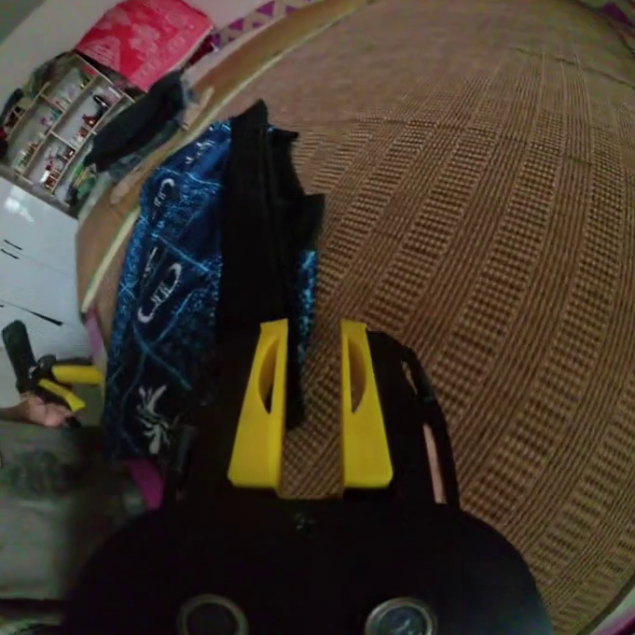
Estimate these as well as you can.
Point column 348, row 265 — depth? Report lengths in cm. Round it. Roughly 23 cm.
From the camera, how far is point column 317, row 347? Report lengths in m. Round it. The depth is 0.22 m.
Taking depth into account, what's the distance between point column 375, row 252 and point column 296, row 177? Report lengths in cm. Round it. It comes to 15 cm.
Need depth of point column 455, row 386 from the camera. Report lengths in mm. It's 163 mm away.
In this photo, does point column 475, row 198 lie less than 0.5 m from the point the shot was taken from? yes
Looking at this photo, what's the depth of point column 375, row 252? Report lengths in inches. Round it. It's roughly 9 in from the lens.
